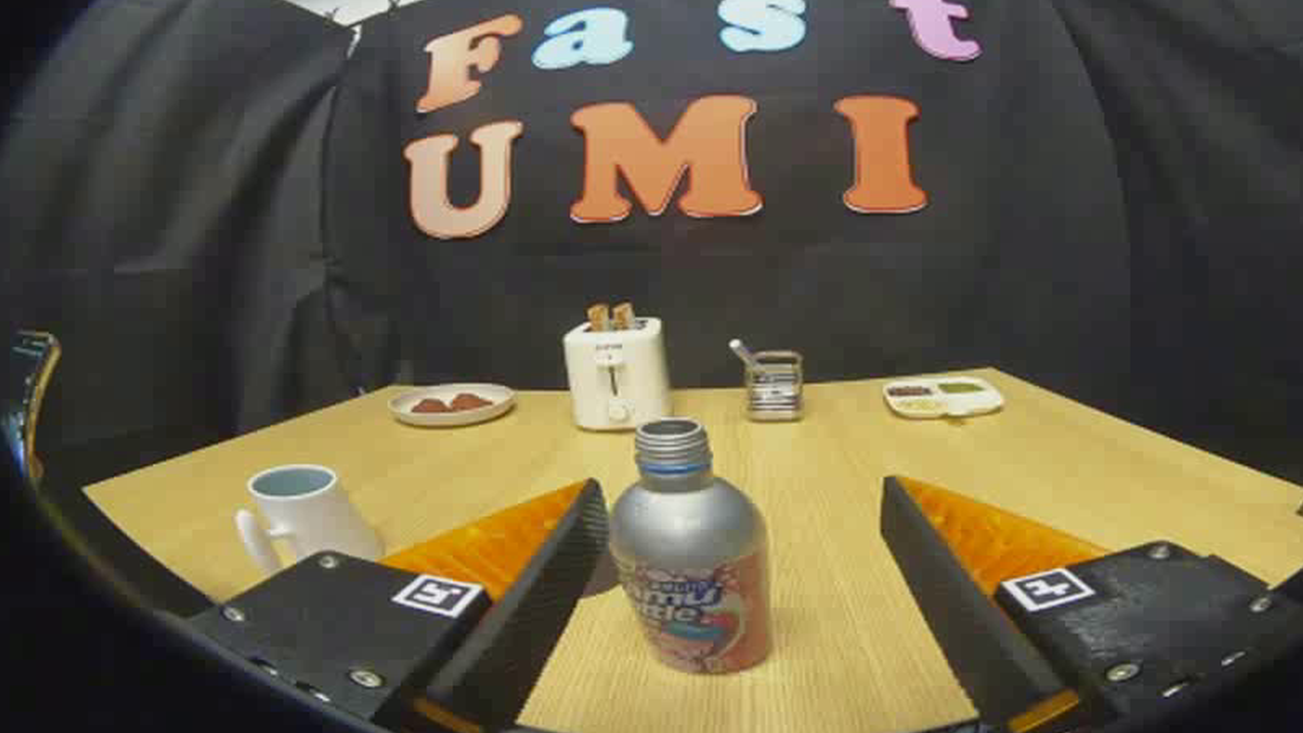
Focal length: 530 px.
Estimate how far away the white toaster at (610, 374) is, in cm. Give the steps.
Actual size ≈ 13.2 cm
Endpoints: (569, 381), (666, 367)
Size in the image = √((666 - 569)² + (381 - 367)²) = 98 px
Depth = focal length · actual size / size in the image = 530 · 13.2 / 98 = 71.4 cm
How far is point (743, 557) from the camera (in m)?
0.187
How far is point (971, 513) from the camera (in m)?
0.111
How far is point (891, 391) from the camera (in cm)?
71.1
